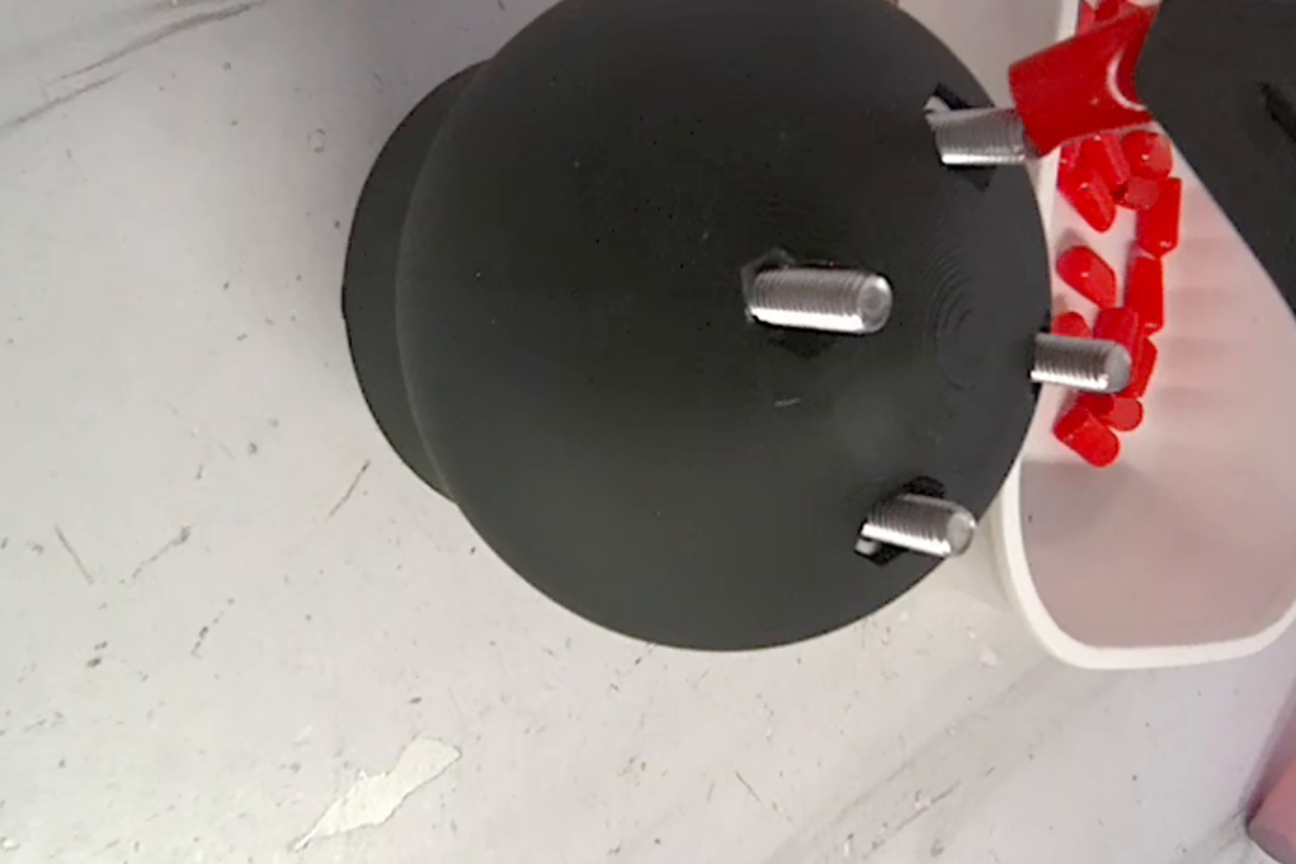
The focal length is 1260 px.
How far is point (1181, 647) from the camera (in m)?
0.33
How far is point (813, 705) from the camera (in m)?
0.35
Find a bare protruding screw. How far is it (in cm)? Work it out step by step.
Location: (843, 303)
Edges: (746, 295), (890, 303)
Span in the image = √((890 − 746)² + (303 − 295)²) = 144 px
Real span ≈ 2.0 cm
Depth = focal length × real span / span in the image = 1260 × 2.0 / 144 = 17.5 cm
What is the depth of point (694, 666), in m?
0.32
